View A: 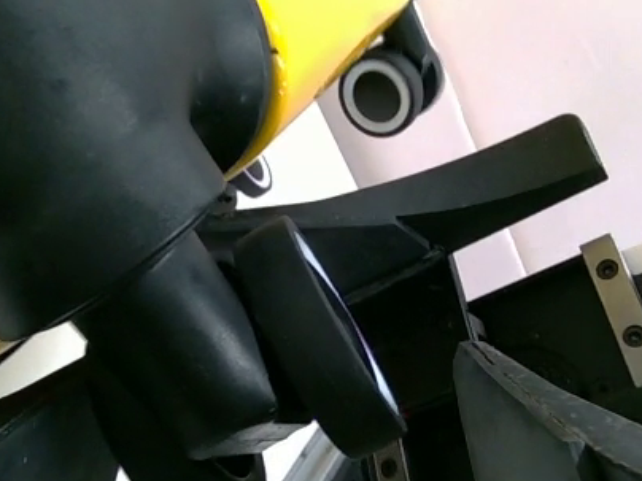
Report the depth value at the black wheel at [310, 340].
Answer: Approx. 11.2cm.
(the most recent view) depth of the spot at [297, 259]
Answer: Approx. 11.4cm.
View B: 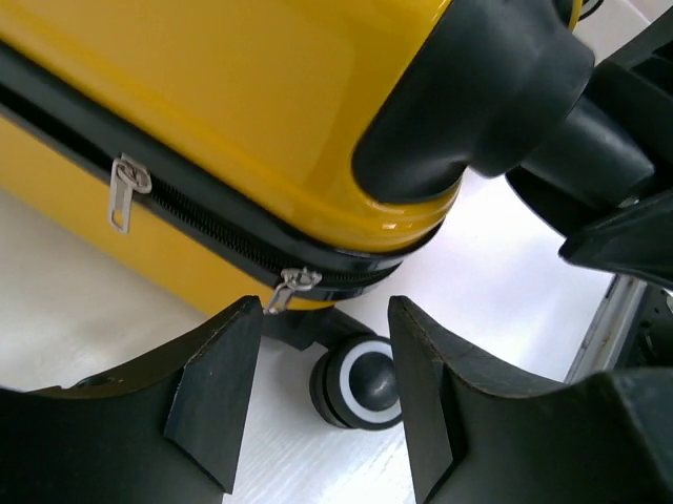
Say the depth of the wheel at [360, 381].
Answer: Approx. 24.2cm.
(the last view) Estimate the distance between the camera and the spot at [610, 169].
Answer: Approx. 12.8cm.
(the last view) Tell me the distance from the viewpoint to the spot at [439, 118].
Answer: Approx. 11.5cm.
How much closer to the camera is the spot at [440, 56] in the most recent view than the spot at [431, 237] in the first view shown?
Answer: 7.7cm.
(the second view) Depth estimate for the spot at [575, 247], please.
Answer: Approx. 13.6cm.
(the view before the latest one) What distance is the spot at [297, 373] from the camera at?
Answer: Approx. 11.1cm.
